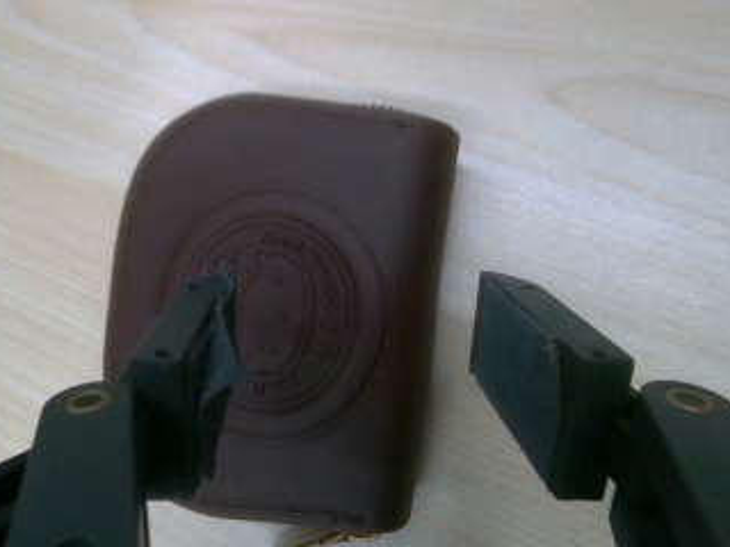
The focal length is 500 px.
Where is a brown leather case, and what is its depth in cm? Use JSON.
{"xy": [290, 188], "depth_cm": 12.6}
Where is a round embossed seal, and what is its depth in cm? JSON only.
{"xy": [274, 238], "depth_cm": 12.6}
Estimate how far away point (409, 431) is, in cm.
12.1
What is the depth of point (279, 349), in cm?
12.3
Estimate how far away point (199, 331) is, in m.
0.08
